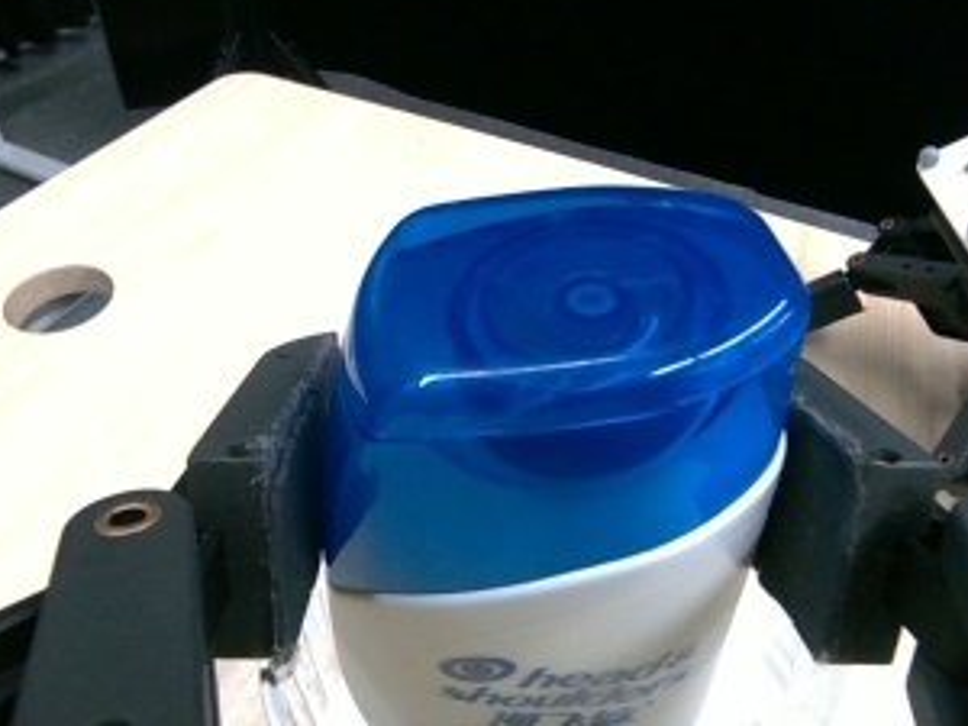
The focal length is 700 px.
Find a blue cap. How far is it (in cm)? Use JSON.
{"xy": [575, 330], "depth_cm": 6.9}
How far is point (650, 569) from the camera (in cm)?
7.4
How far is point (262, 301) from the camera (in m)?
0.344
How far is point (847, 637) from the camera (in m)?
0.076
